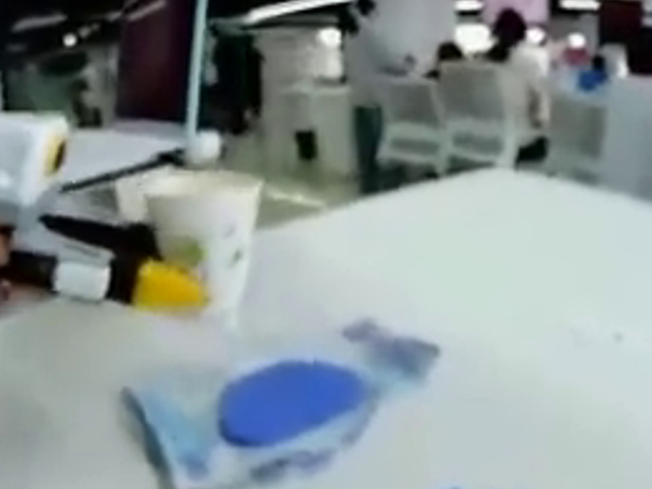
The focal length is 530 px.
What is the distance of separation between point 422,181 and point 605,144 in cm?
196.1

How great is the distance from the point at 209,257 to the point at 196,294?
0.03m

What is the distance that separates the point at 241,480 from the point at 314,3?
546.8 centimetres

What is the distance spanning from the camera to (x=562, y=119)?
8.400ft

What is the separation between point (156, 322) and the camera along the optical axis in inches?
19.98

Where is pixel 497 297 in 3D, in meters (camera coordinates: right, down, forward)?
(0.178, 0.050, 0.527)

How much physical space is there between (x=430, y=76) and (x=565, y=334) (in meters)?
2.61

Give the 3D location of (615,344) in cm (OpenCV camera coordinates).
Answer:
(26.5, 8.1, 42.5)

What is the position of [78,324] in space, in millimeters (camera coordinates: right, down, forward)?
(-259, 80, 511)

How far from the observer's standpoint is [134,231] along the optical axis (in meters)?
0.36

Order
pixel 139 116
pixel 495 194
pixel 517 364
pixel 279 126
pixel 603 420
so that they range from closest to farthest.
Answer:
1. pixel 603 420
2. pixel 517 364
3. pixel 139 116
4. pixel 495 194
5. pixel 279 126

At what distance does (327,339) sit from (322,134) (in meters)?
4.38

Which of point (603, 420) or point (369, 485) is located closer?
point (369, 485)

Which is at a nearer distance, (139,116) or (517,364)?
(517,364)

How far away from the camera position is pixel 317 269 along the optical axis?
0.62 metres

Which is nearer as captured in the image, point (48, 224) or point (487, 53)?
point (48, 224)

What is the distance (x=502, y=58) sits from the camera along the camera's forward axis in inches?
101.90

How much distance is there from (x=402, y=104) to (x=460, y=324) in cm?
271.9

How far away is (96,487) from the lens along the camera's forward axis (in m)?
0.29

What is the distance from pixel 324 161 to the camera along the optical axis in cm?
472.6

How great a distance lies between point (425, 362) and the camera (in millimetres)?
379

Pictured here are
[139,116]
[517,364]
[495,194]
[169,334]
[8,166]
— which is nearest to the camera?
[8,166]

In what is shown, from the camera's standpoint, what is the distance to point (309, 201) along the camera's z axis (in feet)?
12.77
